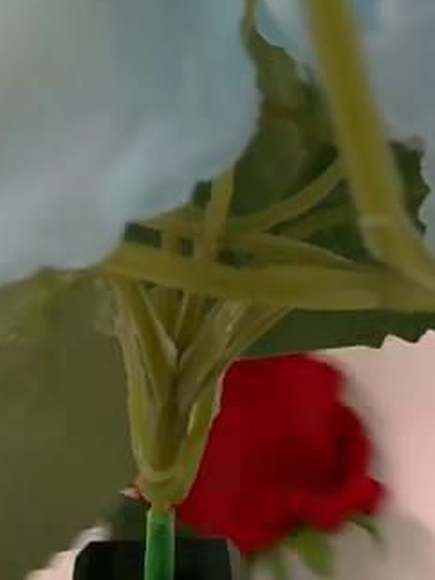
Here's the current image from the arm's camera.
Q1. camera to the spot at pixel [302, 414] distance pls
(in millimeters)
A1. 224

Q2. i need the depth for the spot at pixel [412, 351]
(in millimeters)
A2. 241

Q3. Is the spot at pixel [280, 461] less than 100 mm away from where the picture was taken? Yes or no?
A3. no

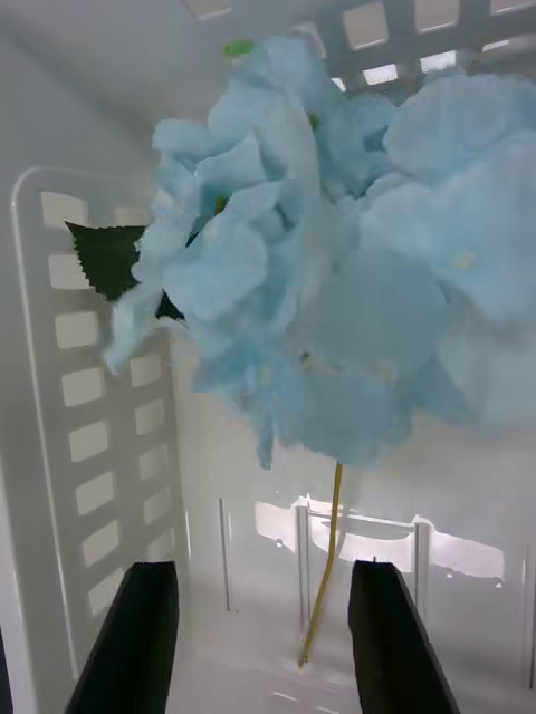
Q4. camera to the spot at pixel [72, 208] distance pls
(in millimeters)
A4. 189

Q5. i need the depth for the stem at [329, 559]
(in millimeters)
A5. 230

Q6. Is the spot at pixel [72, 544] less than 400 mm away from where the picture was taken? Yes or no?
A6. yes

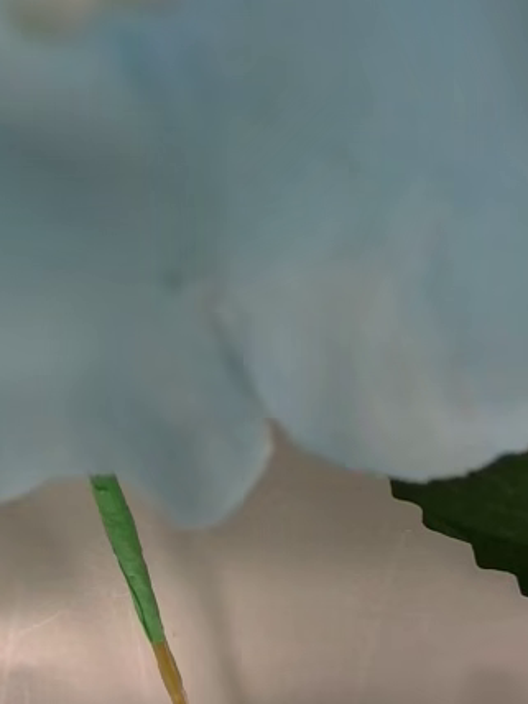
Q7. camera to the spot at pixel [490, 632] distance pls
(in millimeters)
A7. 125

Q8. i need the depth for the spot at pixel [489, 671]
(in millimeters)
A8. 127

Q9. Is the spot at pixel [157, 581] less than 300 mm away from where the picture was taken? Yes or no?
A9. yes

